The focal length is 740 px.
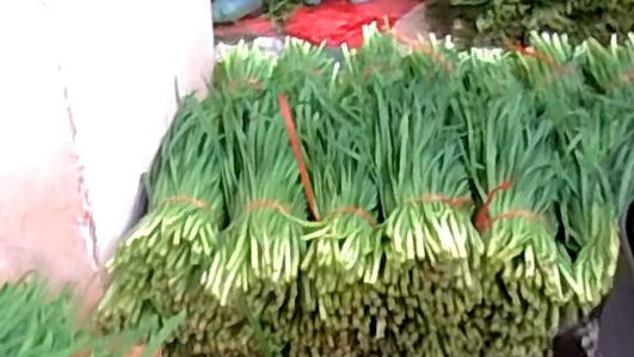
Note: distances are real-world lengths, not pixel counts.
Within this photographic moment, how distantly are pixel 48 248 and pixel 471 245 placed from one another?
1.684 feet

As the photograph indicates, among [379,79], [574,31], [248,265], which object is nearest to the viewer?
[248,265]

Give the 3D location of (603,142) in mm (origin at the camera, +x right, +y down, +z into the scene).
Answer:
(421, -53, 1140)

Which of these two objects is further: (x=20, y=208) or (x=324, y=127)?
(x=324, y=127)

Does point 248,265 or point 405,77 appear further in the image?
point 405,77

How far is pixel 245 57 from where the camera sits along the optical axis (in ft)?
4.54

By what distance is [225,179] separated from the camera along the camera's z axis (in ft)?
3.29

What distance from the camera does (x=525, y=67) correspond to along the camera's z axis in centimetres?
134.2

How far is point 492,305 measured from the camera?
2.806 feet

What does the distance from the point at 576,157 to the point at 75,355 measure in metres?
0.75

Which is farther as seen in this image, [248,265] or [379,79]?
[379,79]

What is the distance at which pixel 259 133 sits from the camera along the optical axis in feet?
3.37

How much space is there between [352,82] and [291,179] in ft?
0.91

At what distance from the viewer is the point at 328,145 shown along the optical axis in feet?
3.48

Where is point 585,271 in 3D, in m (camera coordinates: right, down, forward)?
(0.300, 0.104, 0.865)

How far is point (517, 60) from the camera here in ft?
4.47

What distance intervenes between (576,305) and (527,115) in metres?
0.40

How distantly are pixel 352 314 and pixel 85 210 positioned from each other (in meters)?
0.34

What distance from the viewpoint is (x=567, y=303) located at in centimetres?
83.7

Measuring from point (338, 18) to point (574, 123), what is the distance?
1.09 metres

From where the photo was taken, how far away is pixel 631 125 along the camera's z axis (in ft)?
3.88

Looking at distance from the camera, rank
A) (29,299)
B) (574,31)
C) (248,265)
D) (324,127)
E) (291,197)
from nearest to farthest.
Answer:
1. (29,299)
2. (248,265)
3. (291,197)
4. (324,127)
5. (574,31)

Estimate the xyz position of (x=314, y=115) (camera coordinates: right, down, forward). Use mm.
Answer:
(-4, -92, 1080)
